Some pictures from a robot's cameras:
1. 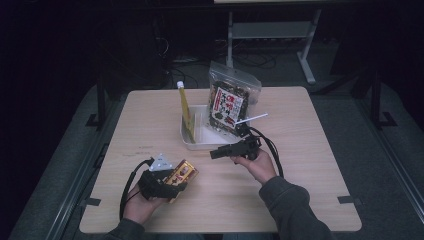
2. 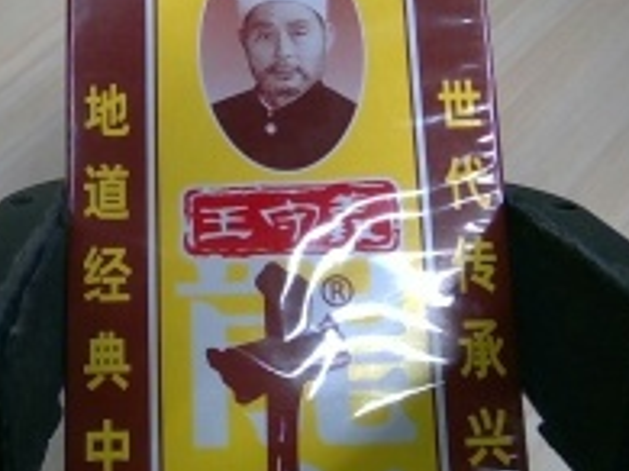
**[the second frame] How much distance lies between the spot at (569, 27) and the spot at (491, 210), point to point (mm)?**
131

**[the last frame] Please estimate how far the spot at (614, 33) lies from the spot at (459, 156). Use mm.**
137

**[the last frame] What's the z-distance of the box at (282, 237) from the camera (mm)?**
82

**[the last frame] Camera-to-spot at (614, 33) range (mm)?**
198

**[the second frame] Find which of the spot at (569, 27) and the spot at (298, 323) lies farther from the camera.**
spot at (569, 27)

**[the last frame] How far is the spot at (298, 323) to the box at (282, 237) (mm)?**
10

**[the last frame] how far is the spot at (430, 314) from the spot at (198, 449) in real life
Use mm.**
30

